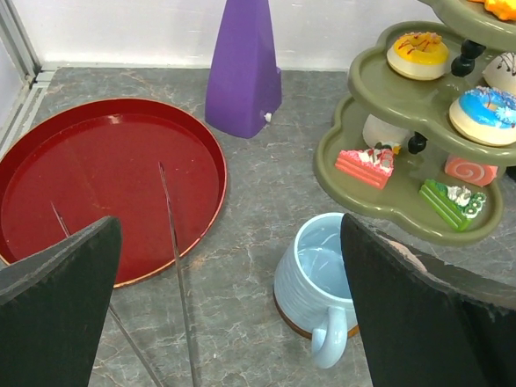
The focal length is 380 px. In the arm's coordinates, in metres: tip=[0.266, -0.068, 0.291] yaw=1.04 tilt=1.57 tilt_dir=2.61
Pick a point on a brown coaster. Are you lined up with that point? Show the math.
Brown coaster: pixel (294, 327)
Spot straight below the gripper: (224, 381)
Error right in the picture ≈ 0.071 m
Error up in the picture ≈ 0.046 m
Picture right, in the arm's axes = (cos(yaw), sin(yaw)) = (cos(1.04), sin(1.04)) = (0.506, 0.862)
Picture up, in the arm's axes = (-sin(yaw), cos(yaw)) = (-0.862, 0.506)
Move = error right · picture right + error up · picture up = 0.071 · (0.506, 0.862) + 0.046 · (-0.862, 0.506) = (-0.004, 0.084) m
Goal = tip + move = (0.266, -0.068) + (-0.004, 0.084) = (0.262, 0.016) m
Distance to move = √((-0.004)² + 0.084²) = 0.084 m
Lined up (within 0.02 m)? 0.084 ≥ 0.02, so no
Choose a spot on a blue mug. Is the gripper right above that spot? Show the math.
Blue mug: pixel (309, 288)
Spot straight below the gripper: (224, 381)
Error right in the picture ≈ 0.073 m
Error up in the picture ≈ 0.055 m
Picture right, in the arm's axes = (cos(yaw), sin(yaw)) = (cos(1.04), sin(1.04)) = (0.506, 0.862)
Picture up, in the arm's axes = (-sin(yaw), cos(yaw)) = (-0.862, 0.506)
Move = error right · picture right + error up · picture up = 0.073 · (0.506, 0.862) + 0.055 · (-0.862, 0.506) = (-0.010, 0.091) m
Goal = tip + move = (0.266, -0.068) + (-0.010, 0.091) = (0.256, 0.023) m
Distance to move = √((-0.010)² + 0.091²) = 0.092 m
Lined up (within 0.02 m)? 0.092 ≥ 0.02, so no
